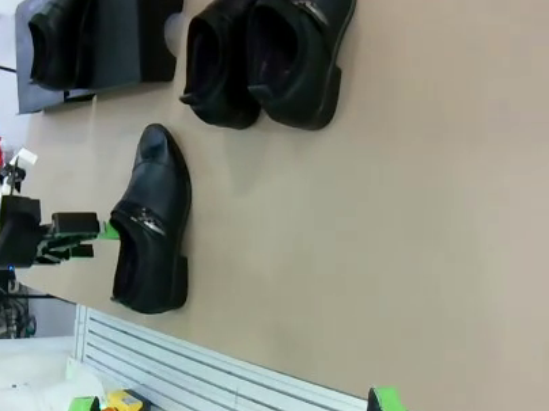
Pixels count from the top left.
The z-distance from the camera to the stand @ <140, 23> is 682 mm.
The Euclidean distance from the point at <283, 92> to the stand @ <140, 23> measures 314 mm.
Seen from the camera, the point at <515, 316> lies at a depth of 409 mm.
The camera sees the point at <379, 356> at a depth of 485 mm.
